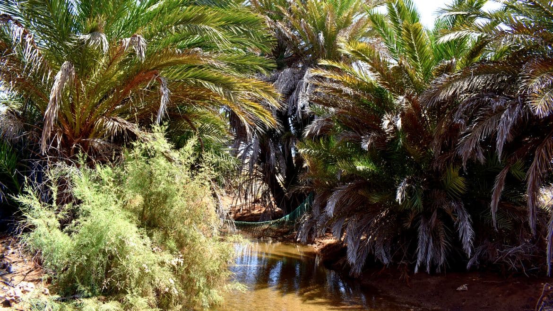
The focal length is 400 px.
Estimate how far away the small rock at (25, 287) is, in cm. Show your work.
Edge pixels: (17, 286), (34, 286)
Physical size ≈ 21.7 cm
Apparent size = 34 − 17 = 17 px
Depth = focal length × physical size ÷ apparent size = 400 × 21.7 ÷ 17 = 510.6 cm
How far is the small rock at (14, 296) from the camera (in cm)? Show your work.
Edge pixels: (4, 295), (22, 295)
Physical size ≈ 21.2 cm
Apparent size = 22 − 4 = 18 px
Depth = focal length × physical size ÷ apparent size = 400 × 21.2 ÷ 18 = 471.1 cm
